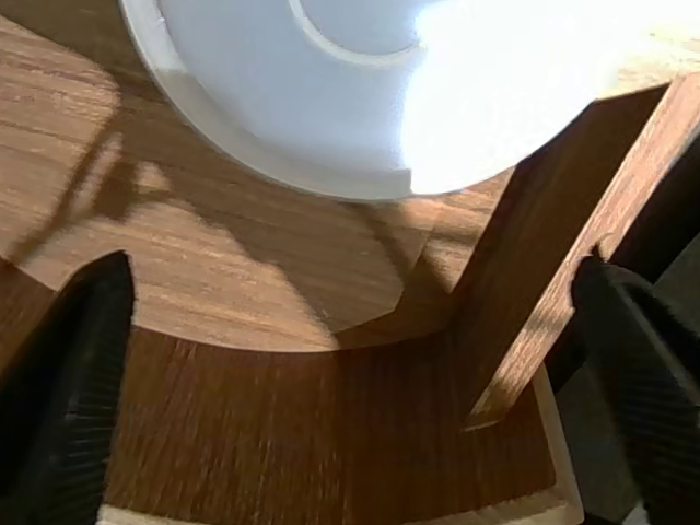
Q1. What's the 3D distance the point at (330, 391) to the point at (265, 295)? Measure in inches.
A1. 2.1 in

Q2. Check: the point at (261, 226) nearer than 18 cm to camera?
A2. no

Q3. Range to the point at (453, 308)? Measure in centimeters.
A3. 33.0 cm

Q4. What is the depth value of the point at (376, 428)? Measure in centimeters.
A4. 30.4 cm

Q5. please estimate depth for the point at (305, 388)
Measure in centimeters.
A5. 32.8 cm

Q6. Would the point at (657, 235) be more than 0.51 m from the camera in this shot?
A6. yes

